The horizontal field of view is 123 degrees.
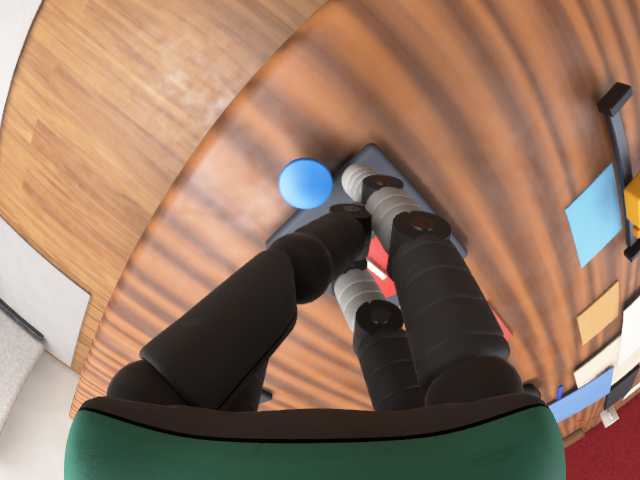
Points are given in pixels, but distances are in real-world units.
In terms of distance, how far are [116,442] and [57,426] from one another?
2.916 m

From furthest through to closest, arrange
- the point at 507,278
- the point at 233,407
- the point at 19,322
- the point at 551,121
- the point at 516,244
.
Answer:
the point at 19,322 > the point at 507,278 > the point at 516,244 > the point at 551,121 > the point at 233,407

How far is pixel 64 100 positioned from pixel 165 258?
1119mm

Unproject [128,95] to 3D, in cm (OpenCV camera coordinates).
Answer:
(-64.9, -49.0, 78.1)

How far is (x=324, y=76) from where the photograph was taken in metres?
0.167

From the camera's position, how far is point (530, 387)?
0.396 meters

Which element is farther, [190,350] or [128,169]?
[128,169]

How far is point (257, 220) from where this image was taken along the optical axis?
0.222 metres

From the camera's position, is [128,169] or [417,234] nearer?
[417,234]

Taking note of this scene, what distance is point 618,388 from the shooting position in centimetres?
59.5

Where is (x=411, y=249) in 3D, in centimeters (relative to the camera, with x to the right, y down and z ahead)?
(2.3, 0.2, 7.3)

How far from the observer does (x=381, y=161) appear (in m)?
0.183

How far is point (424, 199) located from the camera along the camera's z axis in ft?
0.660

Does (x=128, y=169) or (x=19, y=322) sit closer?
(x=128, y=169)

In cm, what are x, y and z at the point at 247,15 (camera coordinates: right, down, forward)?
(-21.3, -65.8, 68.2)

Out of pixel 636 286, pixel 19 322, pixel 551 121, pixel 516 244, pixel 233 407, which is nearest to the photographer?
pixel 233 407

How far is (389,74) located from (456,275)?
0.155 metres

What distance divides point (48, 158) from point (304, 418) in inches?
57.82

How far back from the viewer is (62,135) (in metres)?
0.820

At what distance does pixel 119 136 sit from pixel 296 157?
3.332ft

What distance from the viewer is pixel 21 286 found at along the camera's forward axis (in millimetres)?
1250

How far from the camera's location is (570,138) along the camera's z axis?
0.596ft

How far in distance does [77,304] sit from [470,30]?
1.980m
